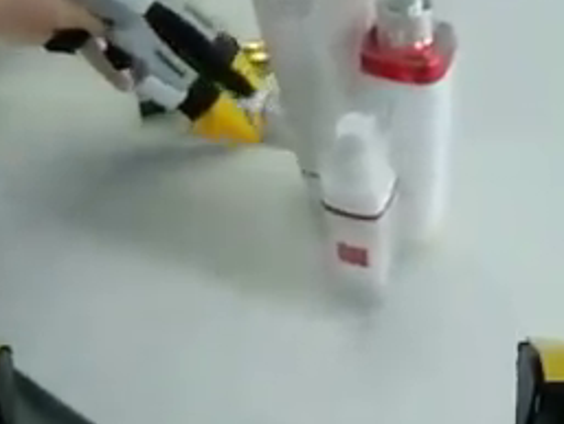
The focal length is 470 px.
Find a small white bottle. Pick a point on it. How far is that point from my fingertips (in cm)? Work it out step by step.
Where the fingertips would meet: pixel (303, 335), depth ≈ 12.8 cm
Small white bottle: pixel (356, 176), depth ≈ 17.8 cm
Forward = object depth − fingertip depth = 17.8 − 12.8 = 5.0 cm
Right of the fingertips ≈ 2.4 cm
Down from the fingertips ≈ -4.3 cm
Straight-line distance = √(forward² + right² + down²) = √(5.0² + 2.4² + (-4.3)²) = 7.0 cm
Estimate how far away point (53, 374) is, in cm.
24.2
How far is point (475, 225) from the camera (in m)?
0.261
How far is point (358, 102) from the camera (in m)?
0.214
